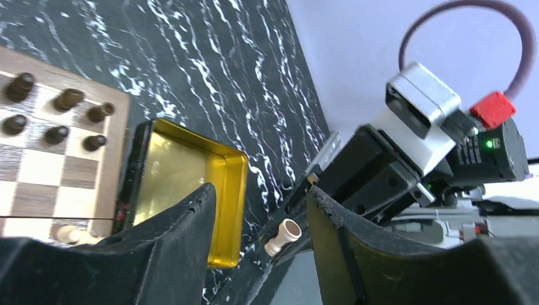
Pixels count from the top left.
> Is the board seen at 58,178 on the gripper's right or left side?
left
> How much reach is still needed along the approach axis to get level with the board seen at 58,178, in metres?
~0.064m
